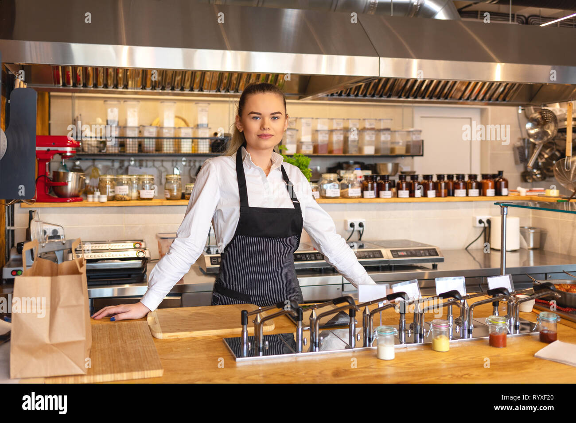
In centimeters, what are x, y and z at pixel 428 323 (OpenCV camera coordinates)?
(45, 36, 178)

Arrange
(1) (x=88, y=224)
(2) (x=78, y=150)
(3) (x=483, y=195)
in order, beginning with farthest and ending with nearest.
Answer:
(2) (x=78, y=150) → (3) (x=483, y=195) → (1) (x=88, y=224)

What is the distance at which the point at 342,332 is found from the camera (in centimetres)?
170

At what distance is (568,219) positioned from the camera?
4.00 m

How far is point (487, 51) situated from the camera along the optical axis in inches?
133

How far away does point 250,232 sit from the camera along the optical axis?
2123 mm

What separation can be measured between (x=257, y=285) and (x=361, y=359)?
0.76 m

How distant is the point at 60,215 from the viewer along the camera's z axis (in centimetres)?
352

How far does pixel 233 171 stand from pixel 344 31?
154cm

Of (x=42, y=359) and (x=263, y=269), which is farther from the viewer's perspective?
(x=263, y=269)

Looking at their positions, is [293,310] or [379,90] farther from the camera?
[379,90]

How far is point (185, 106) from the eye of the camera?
611 cm

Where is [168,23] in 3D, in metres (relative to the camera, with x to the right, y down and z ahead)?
(-0.64, -1.01, 2.96)

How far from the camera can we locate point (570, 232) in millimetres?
3982

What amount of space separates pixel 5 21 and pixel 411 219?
290cm

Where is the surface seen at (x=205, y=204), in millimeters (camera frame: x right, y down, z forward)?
(-304, -25, 2023)

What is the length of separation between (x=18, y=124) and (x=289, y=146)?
10.6 ft

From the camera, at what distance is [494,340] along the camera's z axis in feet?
5.22

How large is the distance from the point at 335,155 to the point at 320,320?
4.35 m

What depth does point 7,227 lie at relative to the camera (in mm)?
3385

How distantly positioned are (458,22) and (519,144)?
3.90 meters
